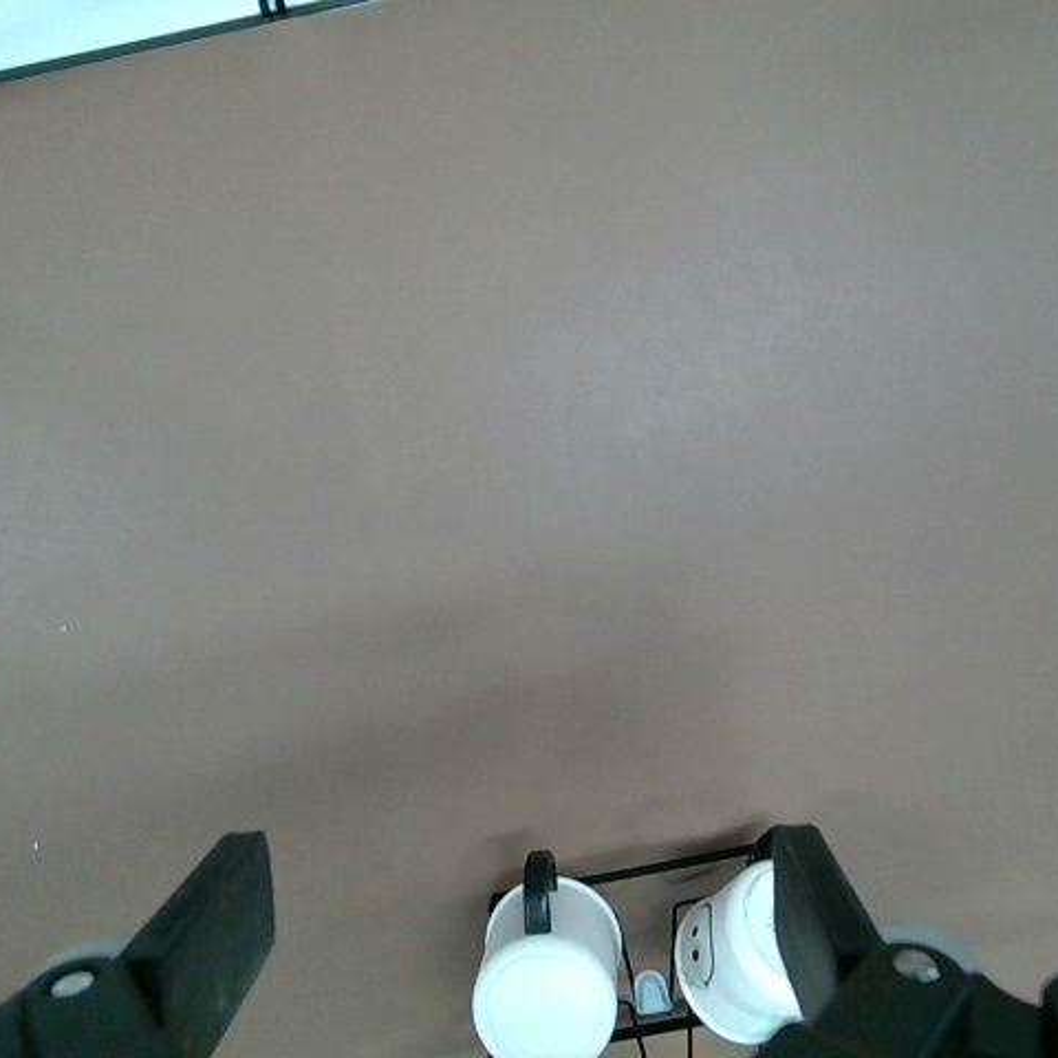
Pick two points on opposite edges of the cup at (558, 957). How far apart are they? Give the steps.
Physical span ≈ 8.3 cm
Edges: (486, 953), (618, 961)
Span in pixels = √((618 − 486)² + (961 − 953)²) = 132 px
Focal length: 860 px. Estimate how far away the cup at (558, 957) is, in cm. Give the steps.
Depth = focal length × physical span / span in pixels = 860 × 8.3 / 132 = 54.1 cm
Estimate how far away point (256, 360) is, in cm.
62.0
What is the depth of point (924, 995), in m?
0.098
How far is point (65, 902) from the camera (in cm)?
66.1
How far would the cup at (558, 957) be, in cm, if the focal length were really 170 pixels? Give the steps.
Depth = focal length × physical span / span in pixels = 170 × 8.3 / 132 = 10.7 cm
